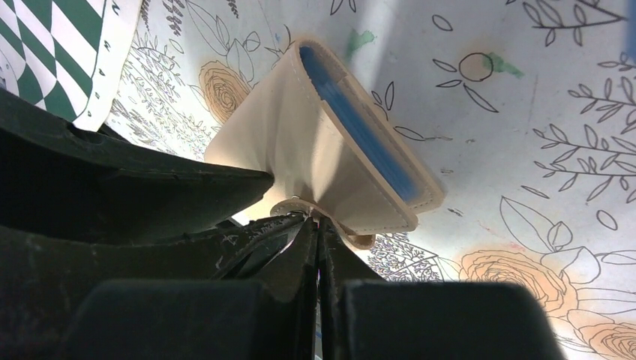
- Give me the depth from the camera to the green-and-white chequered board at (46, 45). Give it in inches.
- The distance between the lens and the green-and-white chequered board at (46, 45) is 9.7 in.
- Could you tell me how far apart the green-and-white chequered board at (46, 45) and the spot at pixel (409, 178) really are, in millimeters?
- The vector from the green-and-white chequered board at (46, 45) to the spot at pixel (409, 178) has a length of 293 mm.
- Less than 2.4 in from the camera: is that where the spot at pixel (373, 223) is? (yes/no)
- No.
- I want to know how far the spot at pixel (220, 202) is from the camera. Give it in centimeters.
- The distance from the camera to the spot at pixel (220, 202) is 13.2 cm.
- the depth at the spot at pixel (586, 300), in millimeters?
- From where the picture was taken, the spot at pixel (586, 300) is about 110 mm away.
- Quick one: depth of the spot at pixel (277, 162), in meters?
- Measured from the camera, the spot at pixel (277, 162) is 0.138 m away.
